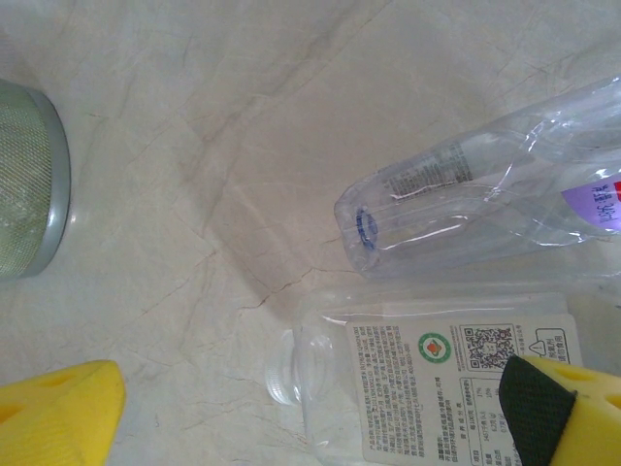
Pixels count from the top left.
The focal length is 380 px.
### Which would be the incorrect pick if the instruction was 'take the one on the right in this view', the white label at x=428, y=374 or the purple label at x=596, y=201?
the white label

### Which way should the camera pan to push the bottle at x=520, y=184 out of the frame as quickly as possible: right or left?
left

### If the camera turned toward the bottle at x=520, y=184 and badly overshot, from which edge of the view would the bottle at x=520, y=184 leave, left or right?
left

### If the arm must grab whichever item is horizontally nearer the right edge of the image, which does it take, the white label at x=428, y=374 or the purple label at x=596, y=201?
the purple label

